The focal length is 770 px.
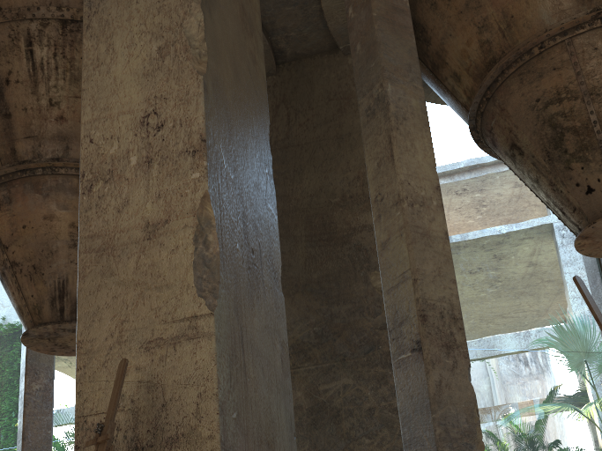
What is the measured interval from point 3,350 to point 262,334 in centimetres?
4022

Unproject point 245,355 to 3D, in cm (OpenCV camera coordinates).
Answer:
(-24, 57, 334)

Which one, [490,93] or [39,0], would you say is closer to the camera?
[490,93]

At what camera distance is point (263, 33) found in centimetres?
759

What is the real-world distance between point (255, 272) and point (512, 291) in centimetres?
4474

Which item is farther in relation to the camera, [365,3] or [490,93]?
[490,93]

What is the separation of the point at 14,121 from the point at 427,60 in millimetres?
3514

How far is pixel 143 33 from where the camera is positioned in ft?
12.6

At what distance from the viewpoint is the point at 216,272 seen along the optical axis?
3245mm

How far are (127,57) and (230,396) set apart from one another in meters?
1.75

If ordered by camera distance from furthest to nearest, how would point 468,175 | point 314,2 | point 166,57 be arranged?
point 468,175 > point 314,2 > point 166,57

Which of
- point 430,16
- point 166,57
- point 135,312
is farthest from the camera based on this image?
point 430,16

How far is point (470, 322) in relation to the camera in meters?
47.1

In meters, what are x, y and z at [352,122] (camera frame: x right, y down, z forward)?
(0.48, -0.96, 7.58)

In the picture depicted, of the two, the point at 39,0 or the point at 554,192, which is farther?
the point at 39,0

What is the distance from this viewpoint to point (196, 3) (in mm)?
3831

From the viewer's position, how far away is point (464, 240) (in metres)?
44.4

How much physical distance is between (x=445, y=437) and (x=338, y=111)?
430 centimetres

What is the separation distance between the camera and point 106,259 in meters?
3.32

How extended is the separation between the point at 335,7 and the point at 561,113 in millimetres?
2513

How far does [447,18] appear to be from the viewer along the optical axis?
20.8ft

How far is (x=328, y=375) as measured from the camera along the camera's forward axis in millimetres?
6513

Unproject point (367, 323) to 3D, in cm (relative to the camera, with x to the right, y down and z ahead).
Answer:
(58, 84, 662)
